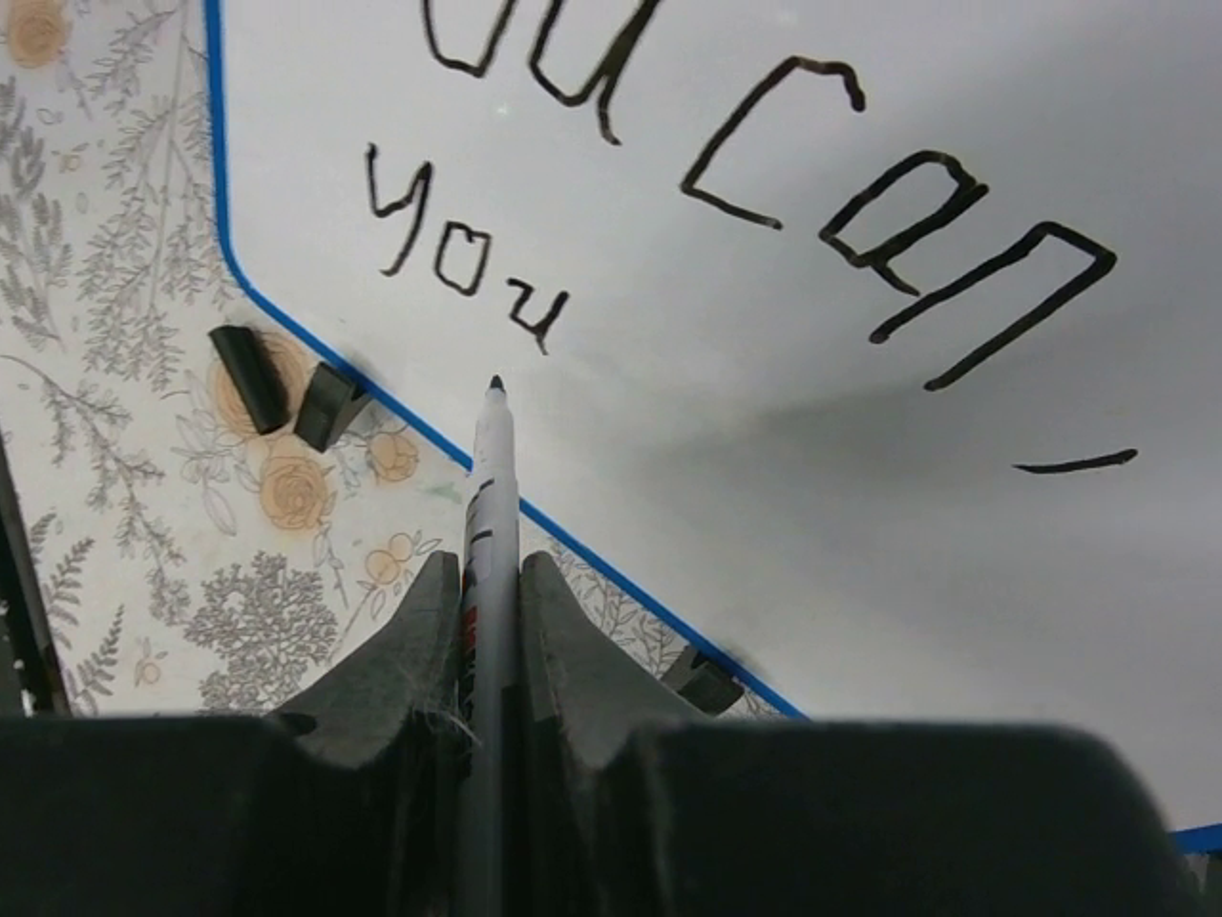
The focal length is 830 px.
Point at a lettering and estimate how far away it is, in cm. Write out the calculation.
Pixel: (969, 191)
Opposite edges: (866, 266), (943, 154)
Span in the image = √((943 − 866)² + (266 − 154)²) = 136 px
Physical span ≈ 2.2 cm
Distance = focal length × physical span ÷ span in the image = 830 × 2.2 ÷ 136 = 13.4 cm
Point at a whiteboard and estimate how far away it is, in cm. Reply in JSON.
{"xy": [902, 228], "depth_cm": 13.9}
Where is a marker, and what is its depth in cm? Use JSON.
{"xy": [491, 511], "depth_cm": 15.1}
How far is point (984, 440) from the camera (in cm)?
15.4
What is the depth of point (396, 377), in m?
0.26
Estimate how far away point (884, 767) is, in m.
0.03
